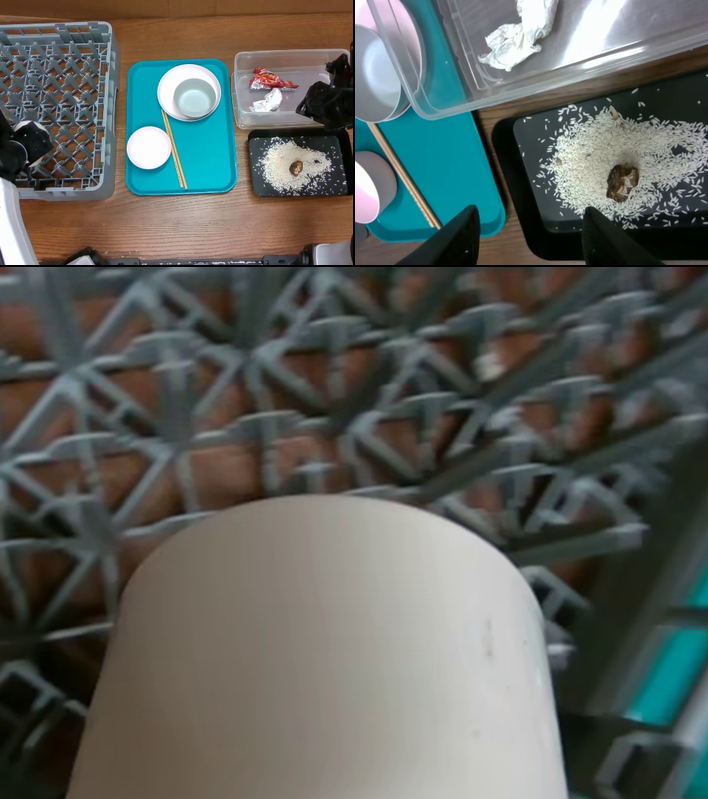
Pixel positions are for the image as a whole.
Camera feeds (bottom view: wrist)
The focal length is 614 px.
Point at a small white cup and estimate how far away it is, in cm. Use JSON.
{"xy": [311, 733], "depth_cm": 6.5}
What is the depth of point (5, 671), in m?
0.248
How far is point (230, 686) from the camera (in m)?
0.069
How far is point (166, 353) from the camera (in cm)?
26.5
